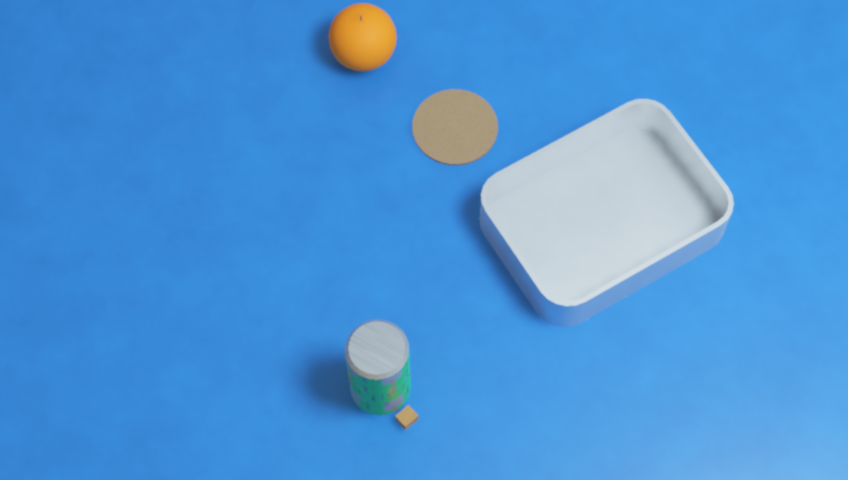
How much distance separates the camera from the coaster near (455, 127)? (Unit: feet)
Around 5.9 ft.

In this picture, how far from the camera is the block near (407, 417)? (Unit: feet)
Around 5.4 ft.

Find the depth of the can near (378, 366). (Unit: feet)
Around 5.1 ft.

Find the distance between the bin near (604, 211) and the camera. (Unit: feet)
Around 5.7 ft.

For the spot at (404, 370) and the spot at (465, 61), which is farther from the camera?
The spot at (465, 61).

